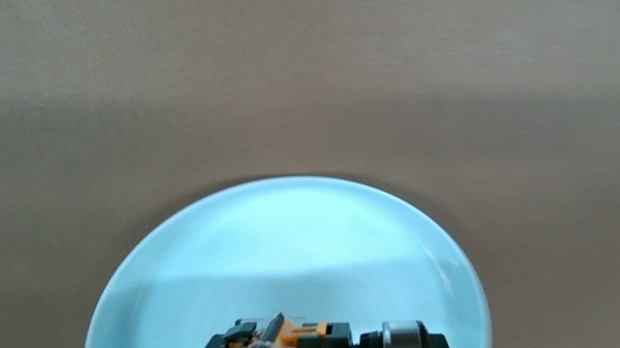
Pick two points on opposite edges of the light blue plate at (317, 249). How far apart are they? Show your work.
Physical size ≈ 16.2 cm
Opposite edges: (95, 309), (472, 267)
Size in pixels = √((472 - 95)² + (309 - 267)²) = 379 px
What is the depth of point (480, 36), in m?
0.20
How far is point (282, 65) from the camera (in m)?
0.18
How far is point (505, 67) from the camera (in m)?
0.20
